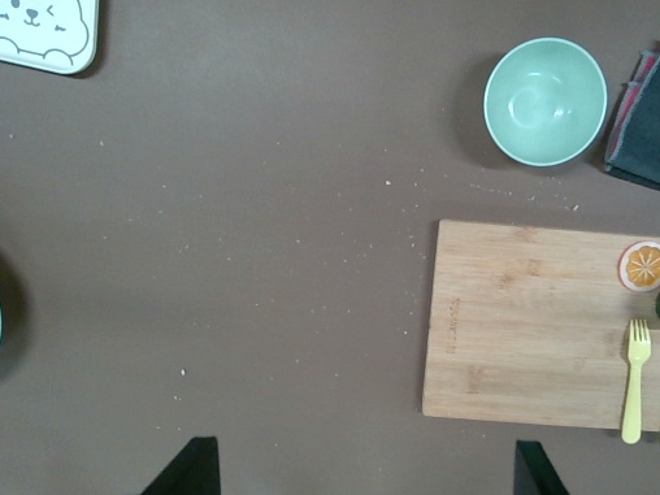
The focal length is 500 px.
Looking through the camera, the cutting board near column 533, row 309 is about 57.4 centimeters away.
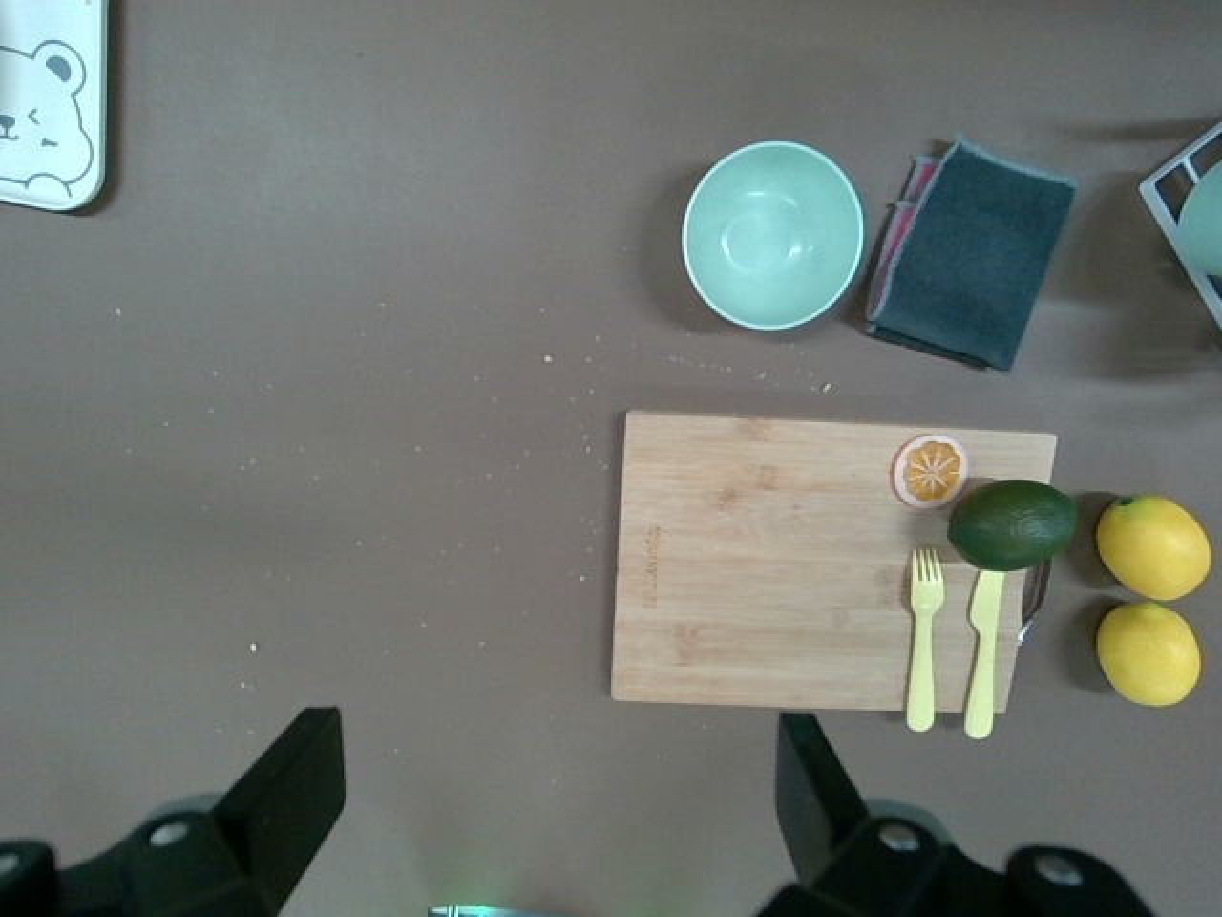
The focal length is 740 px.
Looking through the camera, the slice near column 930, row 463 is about 55.4 centimeters away.
